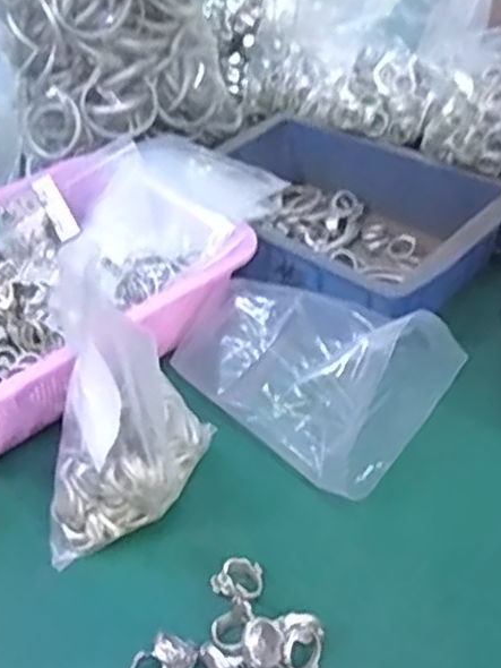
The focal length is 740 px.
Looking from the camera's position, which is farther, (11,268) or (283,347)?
(11,268)

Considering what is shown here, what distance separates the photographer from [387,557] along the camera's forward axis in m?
0.445

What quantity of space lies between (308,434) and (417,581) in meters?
0.109

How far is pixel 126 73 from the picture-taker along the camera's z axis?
67.8 centimetres

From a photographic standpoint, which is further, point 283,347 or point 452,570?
point 283,347

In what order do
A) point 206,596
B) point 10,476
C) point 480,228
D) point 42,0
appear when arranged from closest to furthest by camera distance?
point 206,596 < point 10,476 < point 480,228 < point 42,0

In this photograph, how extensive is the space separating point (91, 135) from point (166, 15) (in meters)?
0.124

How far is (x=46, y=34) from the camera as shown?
0.666 meters

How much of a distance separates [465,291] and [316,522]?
0.261m

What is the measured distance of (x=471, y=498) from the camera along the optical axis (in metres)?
0.469

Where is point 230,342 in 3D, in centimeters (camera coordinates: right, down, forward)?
(-1.5, 0.7, 53.7)

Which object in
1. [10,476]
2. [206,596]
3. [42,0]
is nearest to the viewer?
[206,596]

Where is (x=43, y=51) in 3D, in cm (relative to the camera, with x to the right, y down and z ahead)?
(-18.6, -25.1, 66.7)

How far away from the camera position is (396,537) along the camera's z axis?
0.456 m

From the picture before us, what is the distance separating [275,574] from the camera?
430mm

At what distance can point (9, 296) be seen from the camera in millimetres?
578

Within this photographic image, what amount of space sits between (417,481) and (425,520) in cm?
2.9

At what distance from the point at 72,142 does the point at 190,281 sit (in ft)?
0.859

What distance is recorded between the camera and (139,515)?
437 millimetres

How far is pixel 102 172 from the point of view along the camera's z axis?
64.8 cm

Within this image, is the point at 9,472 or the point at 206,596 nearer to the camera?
the point at 206,596

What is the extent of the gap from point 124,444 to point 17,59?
17.05 inches

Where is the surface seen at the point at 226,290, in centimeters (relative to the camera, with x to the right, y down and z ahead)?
(-1.8, -3.2, 55.9)
